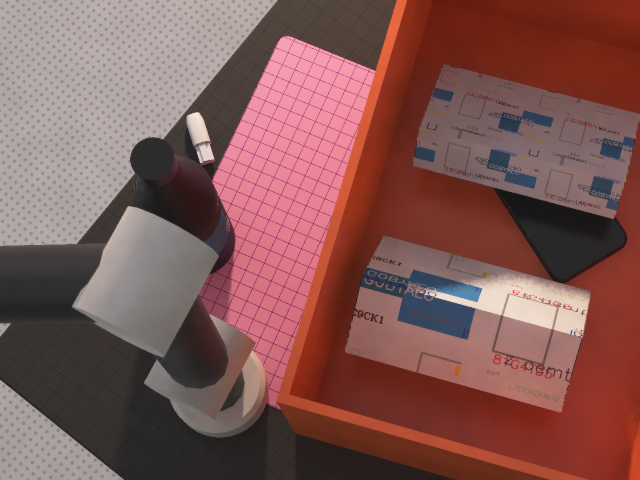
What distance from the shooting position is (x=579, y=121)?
4.308ft

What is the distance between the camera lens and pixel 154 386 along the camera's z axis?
3.881 ft

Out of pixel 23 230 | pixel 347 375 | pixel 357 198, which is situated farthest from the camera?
pixel 23 230

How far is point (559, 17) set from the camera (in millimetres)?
1350

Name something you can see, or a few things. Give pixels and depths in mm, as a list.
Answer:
- plug (200,138): 1368 mm

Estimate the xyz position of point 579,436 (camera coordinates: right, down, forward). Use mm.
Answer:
(200, 151, 1302)

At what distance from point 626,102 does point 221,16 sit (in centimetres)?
110.8

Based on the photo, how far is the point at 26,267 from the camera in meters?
0.92

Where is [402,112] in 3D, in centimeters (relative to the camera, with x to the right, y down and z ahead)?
(6.7, -10.4, 137.4)

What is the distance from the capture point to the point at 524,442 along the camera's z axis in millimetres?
1304

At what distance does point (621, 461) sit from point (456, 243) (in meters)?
0.21

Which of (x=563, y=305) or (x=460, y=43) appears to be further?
(x=460, y=43)

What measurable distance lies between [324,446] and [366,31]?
34.4 cm

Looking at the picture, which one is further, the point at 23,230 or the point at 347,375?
the point at 23,230

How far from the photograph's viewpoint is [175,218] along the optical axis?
47.41 inches

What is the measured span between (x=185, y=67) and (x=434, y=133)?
112.5cm

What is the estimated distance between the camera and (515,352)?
122.9 cm

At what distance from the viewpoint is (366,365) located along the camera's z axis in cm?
132.6
